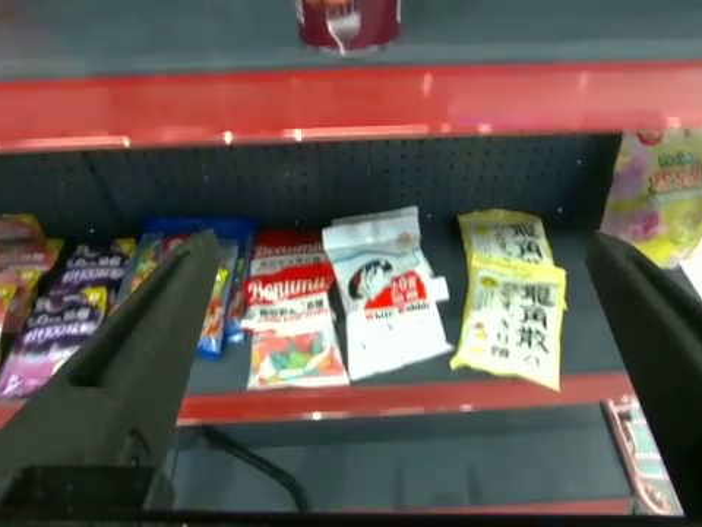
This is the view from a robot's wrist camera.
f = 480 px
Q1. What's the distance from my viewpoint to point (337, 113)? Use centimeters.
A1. 29.7

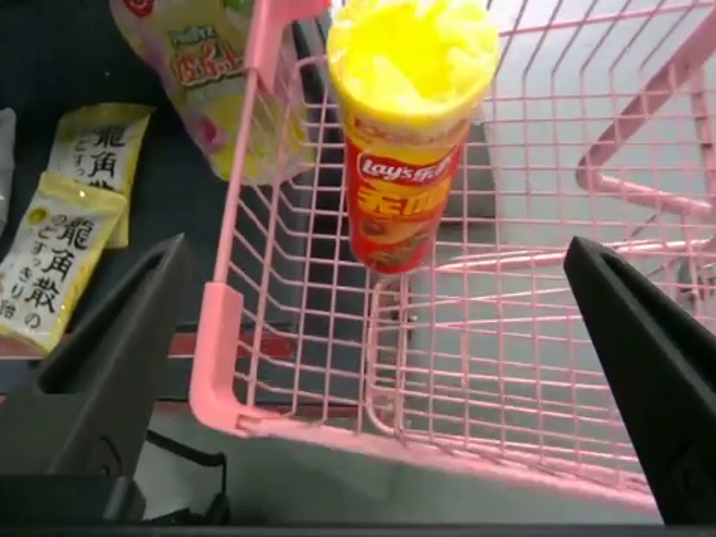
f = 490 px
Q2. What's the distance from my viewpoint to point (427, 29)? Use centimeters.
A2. 19.8

